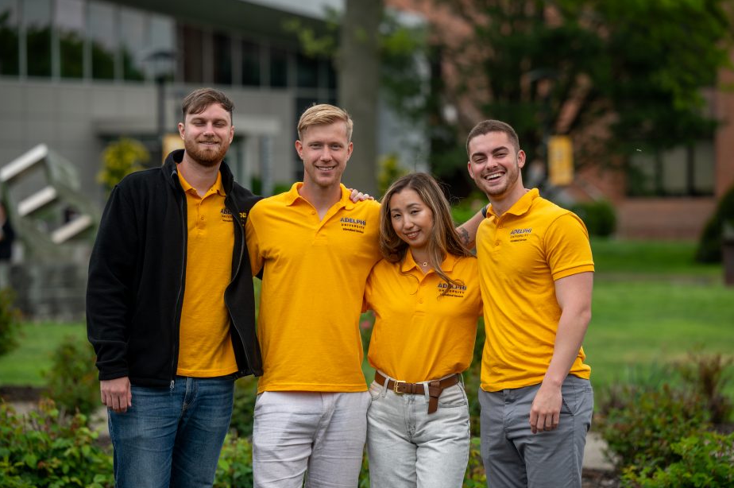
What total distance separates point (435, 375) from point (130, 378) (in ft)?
4.04

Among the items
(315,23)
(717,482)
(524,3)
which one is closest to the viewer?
(717,482)

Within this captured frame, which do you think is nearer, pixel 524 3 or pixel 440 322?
pixel 440 322

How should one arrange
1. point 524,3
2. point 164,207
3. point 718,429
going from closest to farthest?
point 164,207 < point 718,429 < point 524,3

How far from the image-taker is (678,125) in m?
30.3

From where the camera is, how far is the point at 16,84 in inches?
1409

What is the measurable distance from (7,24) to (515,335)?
117 ft

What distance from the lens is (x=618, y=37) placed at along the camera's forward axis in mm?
30354

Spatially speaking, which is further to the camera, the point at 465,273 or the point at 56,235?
the point at 56,235

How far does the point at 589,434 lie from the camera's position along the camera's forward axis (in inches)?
315

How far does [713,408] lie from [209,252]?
5.47 m

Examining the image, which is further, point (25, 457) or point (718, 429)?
point (718, 429)

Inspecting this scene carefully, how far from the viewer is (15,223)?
18.6 m

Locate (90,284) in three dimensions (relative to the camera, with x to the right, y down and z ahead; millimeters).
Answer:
(-1097, 162, 3834)

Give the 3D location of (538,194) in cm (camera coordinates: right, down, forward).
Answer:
(71, -21, 402)

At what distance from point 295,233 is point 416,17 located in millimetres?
37250

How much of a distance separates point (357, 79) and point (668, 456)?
1504 cm

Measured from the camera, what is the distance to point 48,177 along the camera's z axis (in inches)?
739

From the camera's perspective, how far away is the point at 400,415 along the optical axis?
13.0 ft

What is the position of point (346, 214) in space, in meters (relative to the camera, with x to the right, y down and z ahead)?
(-0.09, -0.13, 4.14)

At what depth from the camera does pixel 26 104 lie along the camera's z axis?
118 ft

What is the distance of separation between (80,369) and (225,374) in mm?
4781

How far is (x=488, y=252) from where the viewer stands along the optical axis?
3921 mm
